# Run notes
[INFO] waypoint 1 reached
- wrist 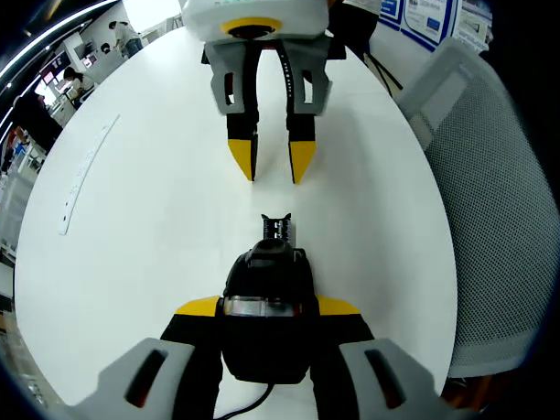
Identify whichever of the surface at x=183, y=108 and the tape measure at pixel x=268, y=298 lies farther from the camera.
surface at x=183, y=108
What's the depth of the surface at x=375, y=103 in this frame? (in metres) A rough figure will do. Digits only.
0.25
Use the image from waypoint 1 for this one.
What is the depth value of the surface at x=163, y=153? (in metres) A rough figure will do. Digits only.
0.22
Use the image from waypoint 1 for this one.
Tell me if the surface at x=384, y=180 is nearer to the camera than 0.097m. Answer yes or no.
no
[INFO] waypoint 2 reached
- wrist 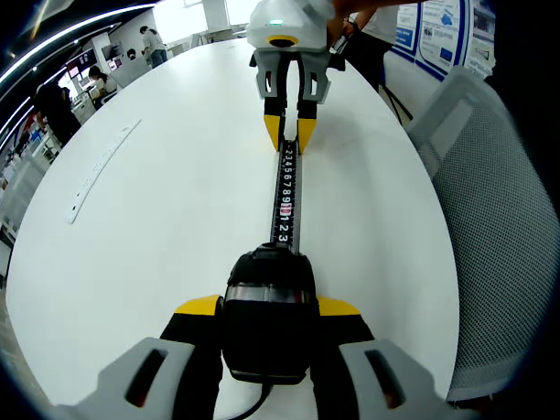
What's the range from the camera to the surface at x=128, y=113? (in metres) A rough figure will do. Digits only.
0.39
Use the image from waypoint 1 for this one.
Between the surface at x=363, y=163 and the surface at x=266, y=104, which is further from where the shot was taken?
surface at x=266, y=104
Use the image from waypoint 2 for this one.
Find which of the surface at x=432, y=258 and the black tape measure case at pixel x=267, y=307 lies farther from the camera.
surface at x=432, y=258
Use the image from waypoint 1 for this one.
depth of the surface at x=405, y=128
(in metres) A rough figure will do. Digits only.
0.23
